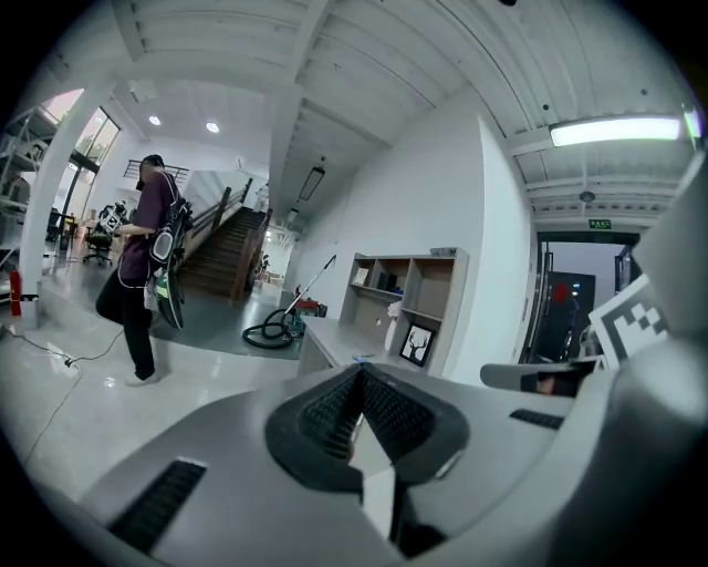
The camera sees the spot at pixel (382, 151) at a depth of 176 cm.
The spot at pixel (469, 318) and the spot at pixel (280, 177) differ in depth, and the closer of them is the spot at pixel (469, 318).
Of the spot at pixel (481, 285) and the spot at pixel (282, 232), the one nearer the lens is the spot at pixel (481, 285).
